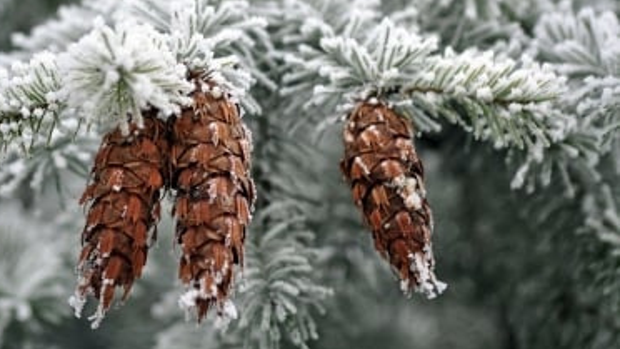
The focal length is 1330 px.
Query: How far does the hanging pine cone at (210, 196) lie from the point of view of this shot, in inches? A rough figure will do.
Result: Somewhere near 17 in.
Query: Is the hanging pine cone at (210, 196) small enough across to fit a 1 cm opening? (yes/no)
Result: No
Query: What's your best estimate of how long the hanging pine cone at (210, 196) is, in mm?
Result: Roughly 75 mm at its longest.
